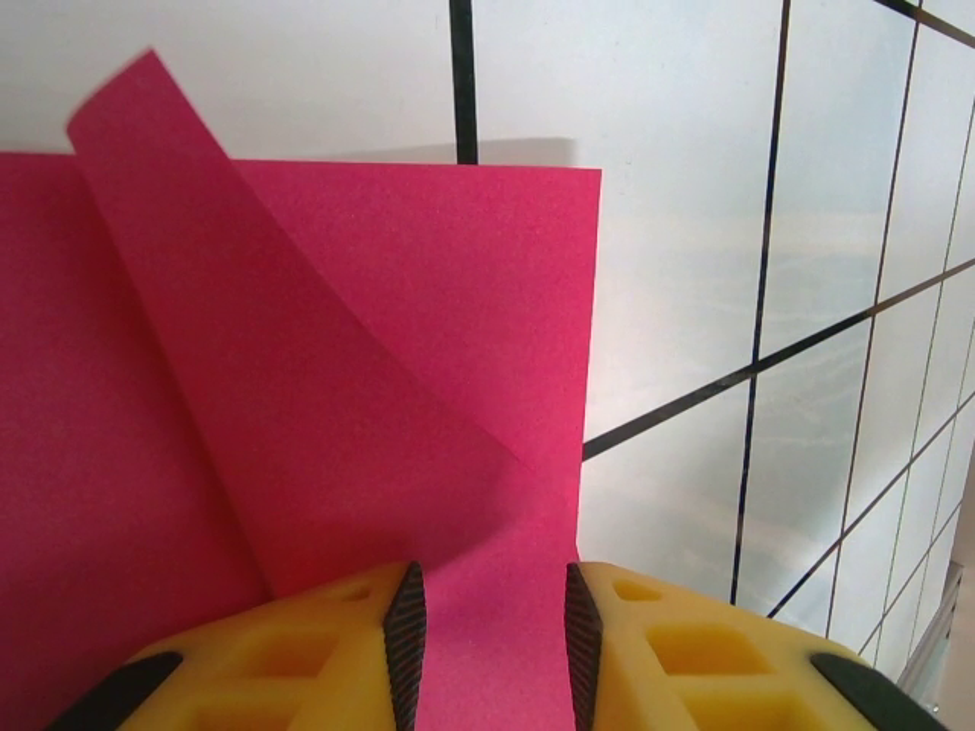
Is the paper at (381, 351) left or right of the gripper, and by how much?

0.6 in to the left

